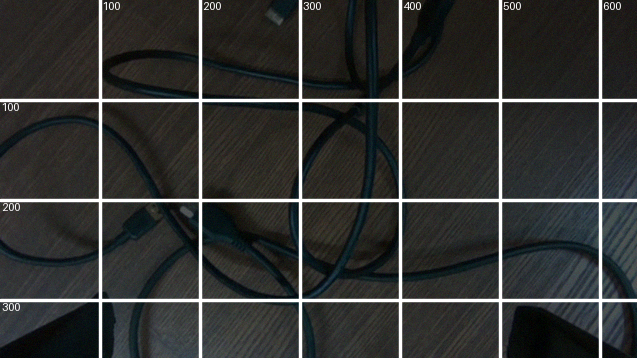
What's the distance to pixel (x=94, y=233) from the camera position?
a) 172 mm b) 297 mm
b) 297 mm
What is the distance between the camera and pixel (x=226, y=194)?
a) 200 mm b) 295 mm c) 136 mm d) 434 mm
b) 295 mm
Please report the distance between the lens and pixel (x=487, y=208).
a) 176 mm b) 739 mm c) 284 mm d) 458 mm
c) 284 mm
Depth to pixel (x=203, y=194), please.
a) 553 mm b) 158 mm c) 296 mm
c) 296 mm
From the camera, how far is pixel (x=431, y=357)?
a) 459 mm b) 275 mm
b) 275 mm
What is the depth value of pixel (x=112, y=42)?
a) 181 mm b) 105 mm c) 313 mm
c) 313 mm
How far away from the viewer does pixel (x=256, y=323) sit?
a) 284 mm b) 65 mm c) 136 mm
a) 284 mm
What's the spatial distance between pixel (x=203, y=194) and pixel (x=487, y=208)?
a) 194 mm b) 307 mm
a) 194 mm
